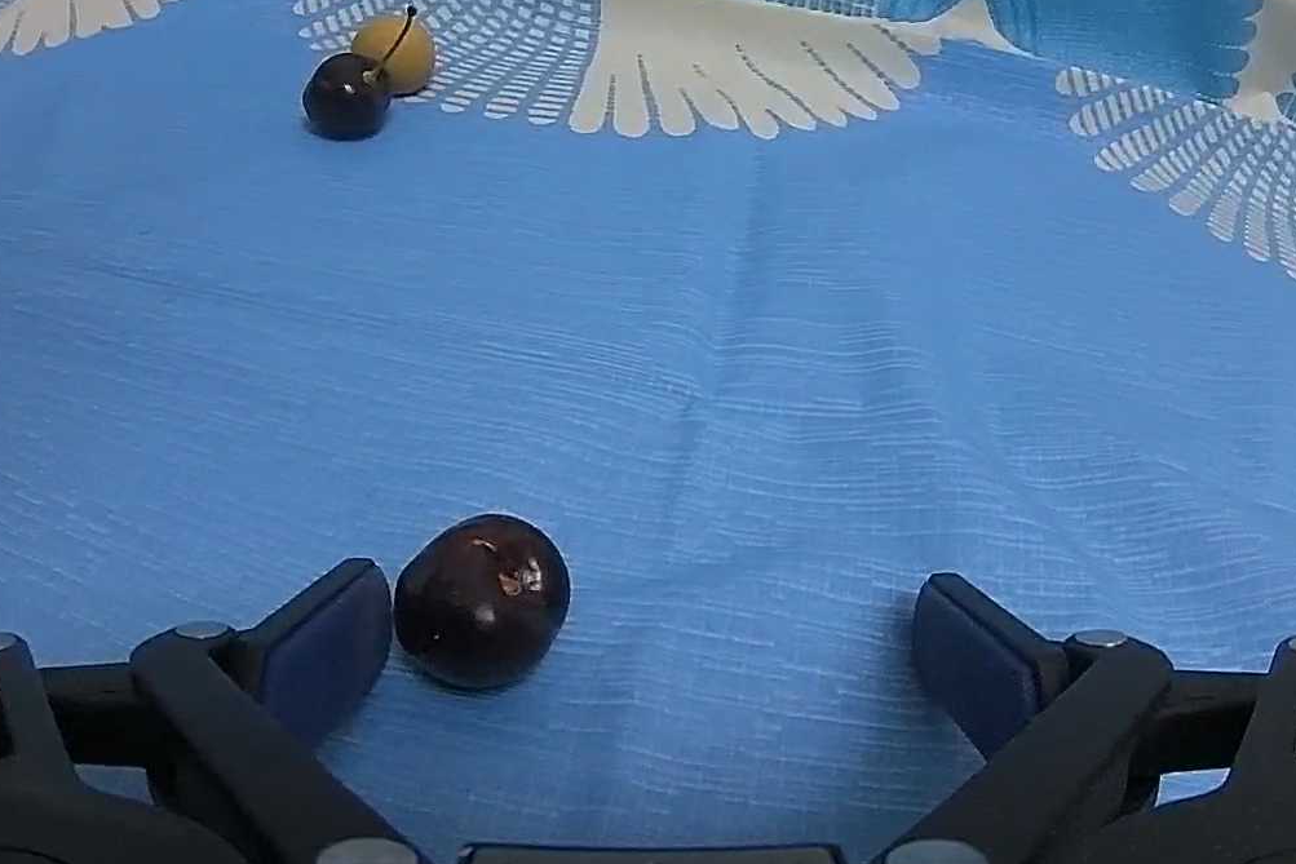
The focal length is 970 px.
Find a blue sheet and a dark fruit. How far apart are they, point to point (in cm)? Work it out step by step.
Blue sheet: pixel (63, 346), depth ≈ 19.1 cm
Dark fruit: pixel (486, 590), depth ≈ 13.9 cm
Offset in the image plane ≈ 11.5 cm
Depth offset = 19.1 - 13.9 = 5.2 cm
Distance = sqrt(offset in the image plane^2 + depth offset^2) = sqrt(11.5^2 + 5.2^2) = 12.6 cm
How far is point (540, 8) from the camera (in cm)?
35.5
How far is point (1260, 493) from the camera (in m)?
0.189
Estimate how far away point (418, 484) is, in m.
0.174
